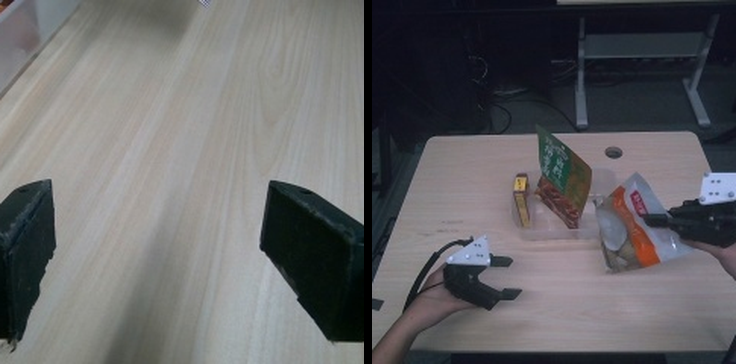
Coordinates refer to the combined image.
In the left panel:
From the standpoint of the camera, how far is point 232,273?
16.4cm

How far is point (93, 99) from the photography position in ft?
0.685

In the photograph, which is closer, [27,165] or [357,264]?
[357,264]

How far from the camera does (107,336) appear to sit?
0.135 m

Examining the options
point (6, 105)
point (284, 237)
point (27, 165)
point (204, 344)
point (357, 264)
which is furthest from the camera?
point (6, 105)

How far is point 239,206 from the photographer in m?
0.186

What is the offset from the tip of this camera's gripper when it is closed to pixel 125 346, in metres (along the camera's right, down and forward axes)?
(-0.016, 0.062, 0.022)

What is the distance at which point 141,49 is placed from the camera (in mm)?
248

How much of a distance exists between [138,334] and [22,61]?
0.175 metres

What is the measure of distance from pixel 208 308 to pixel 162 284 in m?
0.023

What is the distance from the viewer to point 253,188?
0.642 feet

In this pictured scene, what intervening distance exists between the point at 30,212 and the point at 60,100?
14.8 centimetres

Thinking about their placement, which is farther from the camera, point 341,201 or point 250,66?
point 250,66

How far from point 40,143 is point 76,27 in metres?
0.119

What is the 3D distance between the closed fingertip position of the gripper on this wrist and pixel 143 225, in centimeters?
5.9

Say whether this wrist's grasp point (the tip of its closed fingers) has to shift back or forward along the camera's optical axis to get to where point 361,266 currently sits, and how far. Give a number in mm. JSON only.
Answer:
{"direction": "back", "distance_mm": 38}

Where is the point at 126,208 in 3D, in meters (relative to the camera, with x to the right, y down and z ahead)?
(-0.029, 0.014, 0.171)

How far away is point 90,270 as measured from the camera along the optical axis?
0.487 ft

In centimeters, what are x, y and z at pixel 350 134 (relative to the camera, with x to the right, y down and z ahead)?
(11.1, -3.2, 23.9)

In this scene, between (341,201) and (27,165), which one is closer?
(27,165)

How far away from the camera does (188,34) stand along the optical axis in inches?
10.63

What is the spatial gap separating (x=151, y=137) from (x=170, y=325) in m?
0.107

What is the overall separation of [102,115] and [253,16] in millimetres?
184

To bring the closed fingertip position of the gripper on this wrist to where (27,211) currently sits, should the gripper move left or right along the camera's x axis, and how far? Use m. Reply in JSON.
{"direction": "left", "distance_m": 0.029}

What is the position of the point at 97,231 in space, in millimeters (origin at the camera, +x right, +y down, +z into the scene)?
(-42, 25, 160)

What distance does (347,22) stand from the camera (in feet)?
1.064

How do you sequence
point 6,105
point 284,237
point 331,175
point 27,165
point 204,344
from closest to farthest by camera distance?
point 284,237
point 204,344
point 27,165
point 6,105
point 331,175
